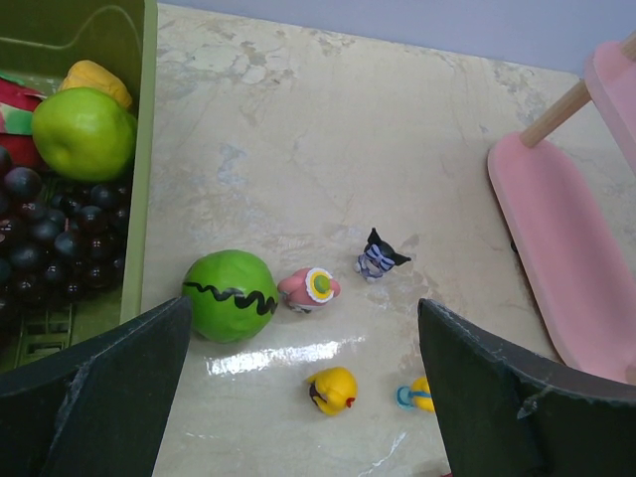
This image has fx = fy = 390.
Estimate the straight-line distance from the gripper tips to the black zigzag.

7.1 in.

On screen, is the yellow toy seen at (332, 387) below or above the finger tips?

Below.

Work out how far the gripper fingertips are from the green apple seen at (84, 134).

9.2 in.

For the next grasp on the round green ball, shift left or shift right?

Left.

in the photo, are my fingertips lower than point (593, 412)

No.

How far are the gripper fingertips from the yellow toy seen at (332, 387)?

8.0 in.

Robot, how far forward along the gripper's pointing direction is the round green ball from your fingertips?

4.2 in.

